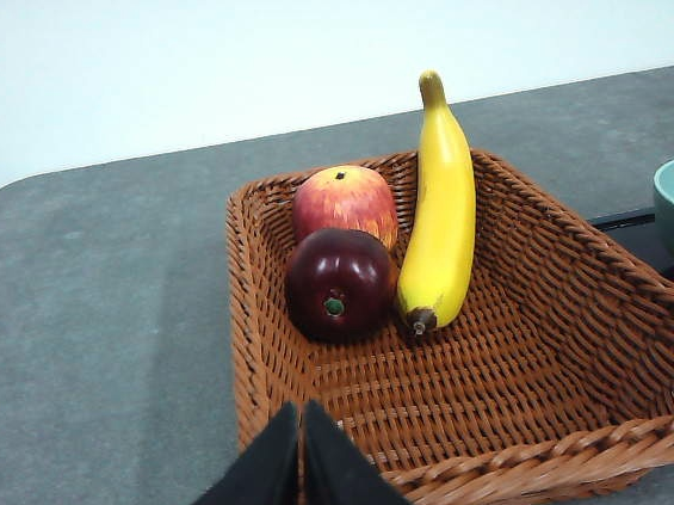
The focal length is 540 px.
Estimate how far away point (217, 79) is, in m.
0.640
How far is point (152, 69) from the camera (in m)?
0.625
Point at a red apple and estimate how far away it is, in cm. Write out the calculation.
Position in the image: (345, 204)
Endpoints: (292, 200), (395, 208)
Apparent size = √((395 − 292)² + (208 − 200)²) = 103 px
True size ≈ 6.7 cm
Depth = focal length × true size / apparent size = 540 × 6.7 / 103 = 35.1 cm
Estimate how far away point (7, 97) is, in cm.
61.9
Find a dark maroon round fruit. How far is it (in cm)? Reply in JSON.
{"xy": [340, 282], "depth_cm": 28.6}
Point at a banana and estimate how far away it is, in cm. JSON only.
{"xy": [440, 209], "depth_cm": 33.9}
